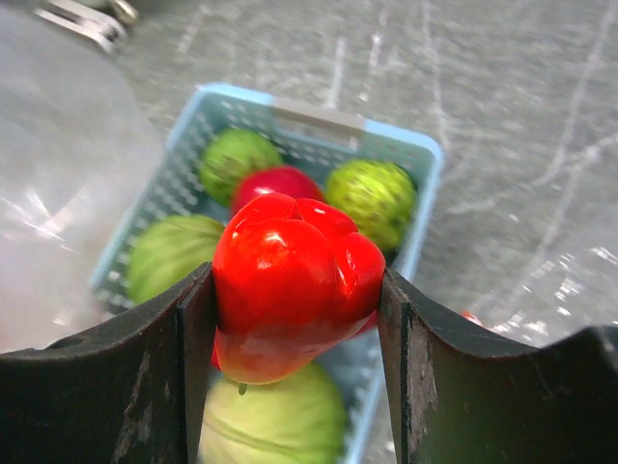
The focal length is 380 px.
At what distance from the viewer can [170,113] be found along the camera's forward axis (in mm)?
416

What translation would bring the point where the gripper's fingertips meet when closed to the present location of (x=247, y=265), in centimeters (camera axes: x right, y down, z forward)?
(-1.8, -0.6, -3.3)

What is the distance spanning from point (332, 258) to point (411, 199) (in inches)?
7.54

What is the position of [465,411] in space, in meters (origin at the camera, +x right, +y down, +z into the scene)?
(0.025, 0.030, 0.062)

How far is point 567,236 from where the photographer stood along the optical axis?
0.34 metres

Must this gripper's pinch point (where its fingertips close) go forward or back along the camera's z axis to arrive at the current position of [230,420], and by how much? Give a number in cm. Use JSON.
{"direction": "forward", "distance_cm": 7.9}

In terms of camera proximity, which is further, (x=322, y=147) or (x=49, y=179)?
(x=49, y=179)

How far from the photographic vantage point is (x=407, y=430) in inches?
3.89

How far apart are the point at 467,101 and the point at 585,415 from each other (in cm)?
41.1

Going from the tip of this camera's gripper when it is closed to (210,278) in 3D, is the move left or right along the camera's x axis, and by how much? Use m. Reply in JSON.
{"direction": "left", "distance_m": 0.033}

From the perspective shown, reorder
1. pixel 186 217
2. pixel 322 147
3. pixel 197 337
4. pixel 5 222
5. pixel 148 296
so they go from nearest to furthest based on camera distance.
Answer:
pixel 197 337 → pixel 148 296 → pixel 186 217 → pixel 322 147 → pixel 5 222

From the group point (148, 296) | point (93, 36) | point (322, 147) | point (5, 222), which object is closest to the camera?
point (148, 296)

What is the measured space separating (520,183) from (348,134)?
7.15 inches

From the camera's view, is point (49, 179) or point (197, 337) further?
point (49, 179)

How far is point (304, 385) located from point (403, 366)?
6.17 inches

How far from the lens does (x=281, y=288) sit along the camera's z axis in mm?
115

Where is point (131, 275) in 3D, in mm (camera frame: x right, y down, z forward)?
(-126, 32, 258)

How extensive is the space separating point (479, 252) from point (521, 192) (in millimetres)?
76

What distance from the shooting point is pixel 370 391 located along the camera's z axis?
0.756 ft

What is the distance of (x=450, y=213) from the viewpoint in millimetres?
355

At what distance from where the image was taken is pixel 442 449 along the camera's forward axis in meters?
0.08

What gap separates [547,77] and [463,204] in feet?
0.59

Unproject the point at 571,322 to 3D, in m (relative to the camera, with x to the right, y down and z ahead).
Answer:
(0.213, 0.078, 0.314)

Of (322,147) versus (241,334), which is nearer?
(241,334)

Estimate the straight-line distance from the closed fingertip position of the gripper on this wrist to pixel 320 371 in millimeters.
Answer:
139

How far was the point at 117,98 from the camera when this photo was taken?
0.43 metres

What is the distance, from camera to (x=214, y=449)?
9.03 inches
